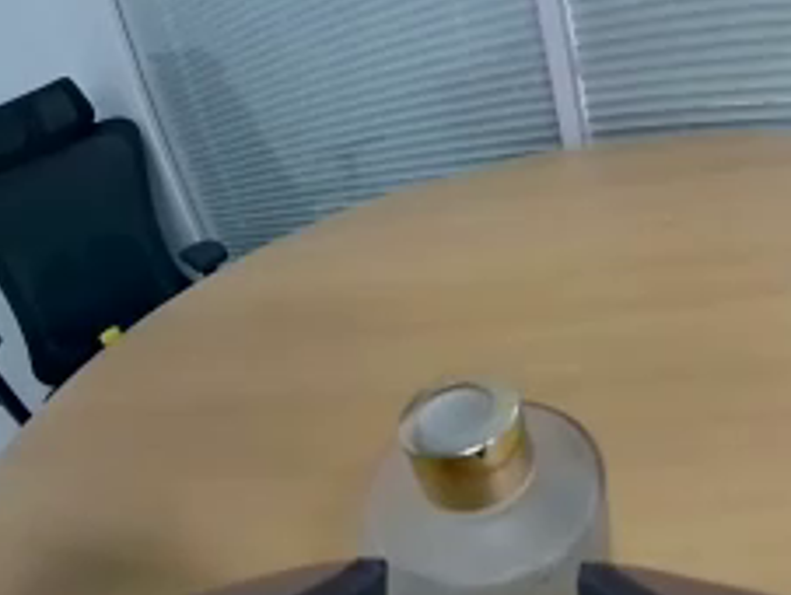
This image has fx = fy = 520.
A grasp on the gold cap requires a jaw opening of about 3 cm.
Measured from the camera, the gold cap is 12 cm away.
